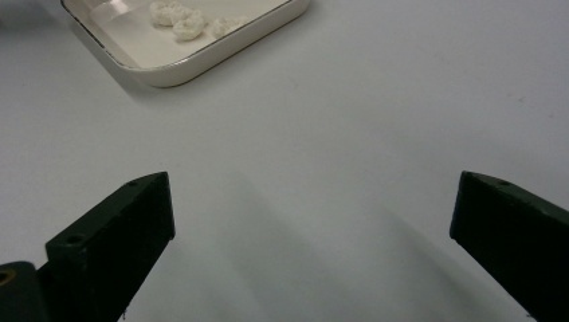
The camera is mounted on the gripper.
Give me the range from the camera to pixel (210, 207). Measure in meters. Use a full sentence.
The range from the camera to pixel (210, 207) is 0.126m.

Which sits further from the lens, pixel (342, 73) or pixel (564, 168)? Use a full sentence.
Of pixel (564, 168) and pixel (342, 73), the camera is farther from pixel (342, 73).

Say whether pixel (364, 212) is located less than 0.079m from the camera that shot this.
No

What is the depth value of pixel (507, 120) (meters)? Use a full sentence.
The camera is separated from pixel (507, 120) by 0.144m.

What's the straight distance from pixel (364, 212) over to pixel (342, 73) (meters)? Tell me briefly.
Straight-line distance, pixel (364, 212) to pixel (342, 73): 0.089m.

